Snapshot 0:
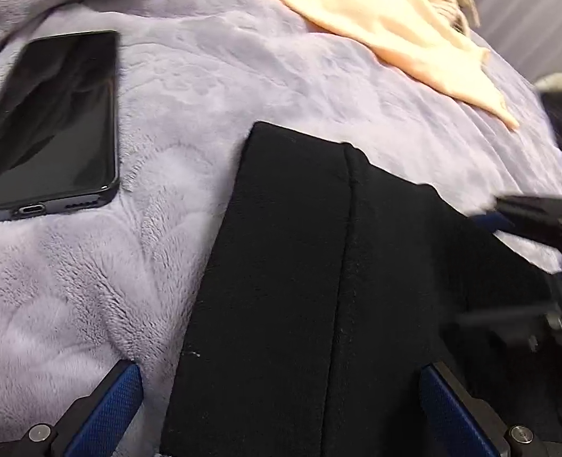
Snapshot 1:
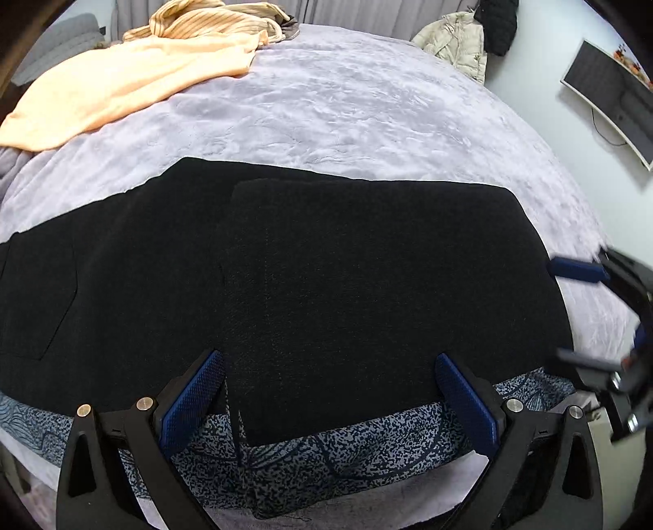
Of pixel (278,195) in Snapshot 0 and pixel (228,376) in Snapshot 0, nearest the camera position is pixel (228,376) in Snapshot 0.
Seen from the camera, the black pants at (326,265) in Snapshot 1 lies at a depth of 12.6cm.
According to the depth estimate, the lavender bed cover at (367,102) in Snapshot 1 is 28.3cm from the camera.
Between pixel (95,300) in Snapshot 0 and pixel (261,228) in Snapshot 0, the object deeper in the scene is pixel (261,228) in Snapshot 0.
